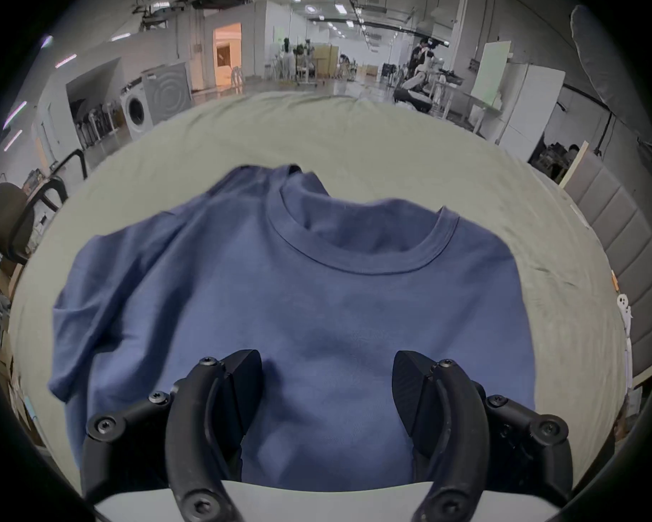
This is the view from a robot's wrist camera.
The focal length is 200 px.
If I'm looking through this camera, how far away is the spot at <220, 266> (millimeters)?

158 mm

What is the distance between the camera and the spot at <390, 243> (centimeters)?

17.6 cm

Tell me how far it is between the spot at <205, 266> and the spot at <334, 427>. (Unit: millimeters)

158 mm

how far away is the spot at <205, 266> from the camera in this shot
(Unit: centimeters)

15.7 cm

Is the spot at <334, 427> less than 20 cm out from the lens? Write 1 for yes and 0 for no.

1

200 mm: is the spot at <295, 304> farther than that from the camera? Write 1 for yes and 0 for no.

0

